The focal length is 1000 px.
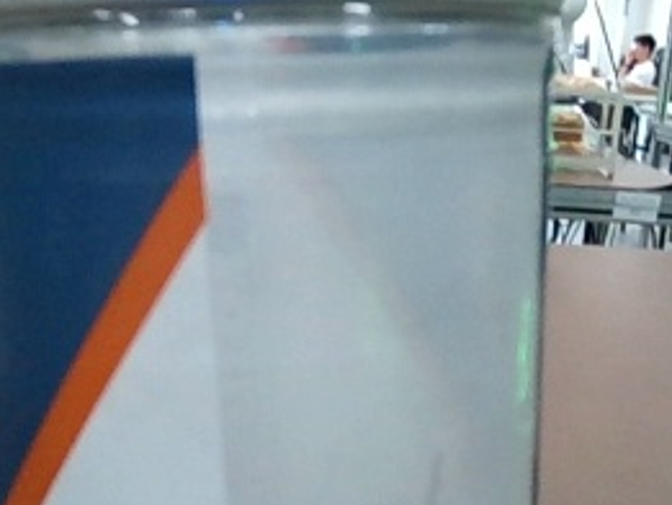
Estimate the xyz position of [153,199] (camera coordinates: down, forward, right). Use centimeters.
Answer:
(-0.4, 8.4, -1.5)

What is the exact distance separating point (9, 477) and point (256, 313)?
30mm

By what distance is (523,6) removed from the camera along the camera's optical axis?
0.093 m

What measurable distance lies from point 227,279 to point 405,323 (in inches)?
0.66

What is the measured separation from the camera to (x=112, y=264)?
0.281 ft

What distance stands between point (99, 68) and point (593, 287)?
0.926 m

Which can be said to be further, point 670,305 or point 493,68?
point 670,305

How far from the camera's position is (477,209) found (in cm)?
9.3

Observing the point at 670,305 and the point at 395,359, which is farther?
the point at 670,305

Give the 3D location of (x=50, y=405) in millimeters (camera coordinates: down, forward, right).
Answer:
(14, 90, -26)

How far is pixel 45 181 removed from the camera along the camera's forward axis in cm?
8.6

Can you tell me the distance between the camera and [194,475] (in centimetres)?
8.8

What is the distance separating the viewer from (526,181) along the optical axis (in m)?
0.097

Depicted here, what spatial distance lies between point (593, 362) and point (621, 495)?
235 millimetres

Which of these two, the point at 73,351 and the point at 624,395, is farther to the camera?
the point at 624,395

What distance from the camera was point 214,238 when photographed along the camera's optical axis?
85 mm

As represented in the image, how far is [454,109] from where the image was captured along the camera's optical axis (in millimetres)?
89
